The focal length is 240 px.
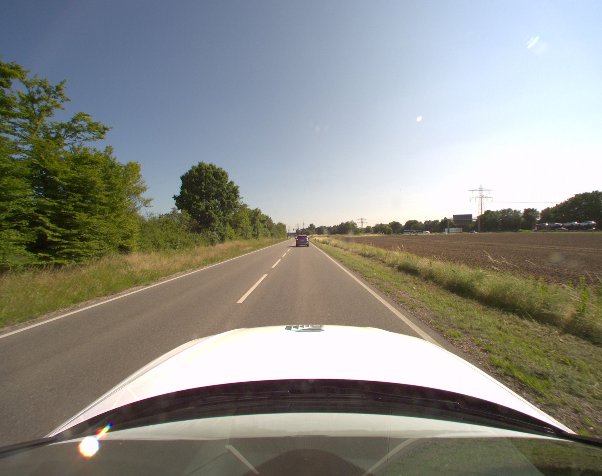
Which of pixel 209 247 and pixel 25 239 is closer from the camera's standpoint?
pixel 25 239

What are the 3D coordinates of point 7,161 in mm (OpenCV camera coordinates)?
(-8070, -2075, 6470)

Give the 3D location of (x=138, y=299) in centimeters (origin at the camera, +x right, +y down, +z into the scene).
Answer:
(-406, 151, 590)

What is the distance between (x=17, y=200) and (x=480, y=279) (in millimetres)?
13220

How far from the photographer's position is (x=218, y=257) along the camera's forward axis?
655 inches

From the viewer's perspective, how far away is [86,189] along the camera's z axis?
29.2 feet

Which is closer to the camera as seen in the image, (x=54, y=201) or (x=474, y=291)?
(x=474, y=291)

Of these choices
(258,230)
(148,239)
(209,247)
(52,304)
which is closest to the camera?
(52,304)

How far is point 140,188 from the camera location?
44.2 feet

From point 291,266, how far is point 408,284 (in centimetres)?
575

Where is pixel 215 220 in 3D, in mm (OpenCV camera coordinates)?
(-8364, -1691, 22910)

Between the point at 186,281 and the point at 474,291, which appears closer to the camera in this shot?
the point at 474,291

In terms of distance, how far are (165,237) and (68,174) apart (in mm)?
7726

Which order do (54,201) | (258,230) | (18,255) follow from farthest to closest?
(258,230) → (54,201) → (18,255)

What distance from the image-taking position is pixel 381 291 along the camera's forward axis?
20.9 ft

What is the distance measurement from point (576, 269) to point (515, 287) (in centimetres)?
1033

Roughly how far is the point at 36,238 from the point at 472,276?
43.6 feet

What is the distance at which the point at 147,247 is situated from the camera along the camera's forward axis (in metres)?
13.5

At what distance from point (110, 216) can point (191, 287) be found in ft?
21.2

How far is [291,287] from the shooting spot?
275 inches

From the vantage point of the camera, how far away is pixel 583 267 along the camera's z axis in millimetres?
12331

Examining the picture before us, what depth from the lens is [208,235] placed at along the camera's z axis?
75.6 ft

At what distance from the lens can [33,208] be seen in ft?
24.6
